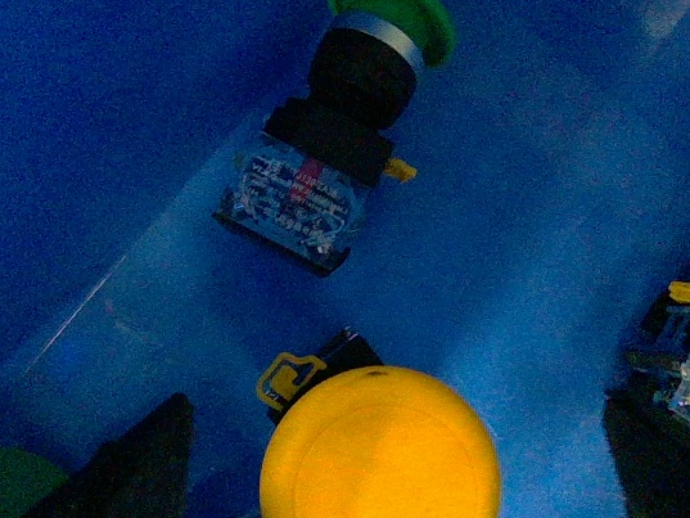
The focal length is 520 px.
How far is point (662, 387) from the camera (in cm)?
14.5
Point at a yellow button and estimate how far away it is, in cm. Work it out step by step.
Location: (380, 481)
Edge pixels: (260, 480), (500, 480)
Size in pixels = 500 - 260 = 240 px
Physical size: about 3.8 cm
Depth = focal length * physical size / size in pixels = 520 * 3.8 / 240 = 8.2 cm
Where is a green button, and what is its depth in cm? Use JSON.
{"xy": [356, 68], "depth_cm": 12.8}
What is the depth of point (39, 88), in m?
0.088
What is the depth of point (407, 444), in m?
0.077
